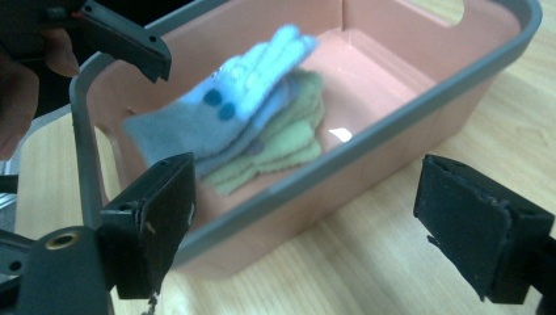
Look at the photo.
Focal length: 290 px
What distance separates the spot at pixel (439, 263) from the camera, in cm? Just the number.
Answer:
17.5
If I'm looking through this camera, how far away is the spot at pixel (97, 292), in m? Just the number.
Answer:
0.045
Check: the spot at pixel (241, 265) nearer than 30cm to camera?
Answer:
Yes.
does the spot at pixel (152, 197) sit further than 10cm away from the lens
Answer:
No.
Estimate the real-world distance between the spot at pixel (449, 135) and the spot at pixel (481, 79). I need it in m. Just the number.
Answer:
0.075
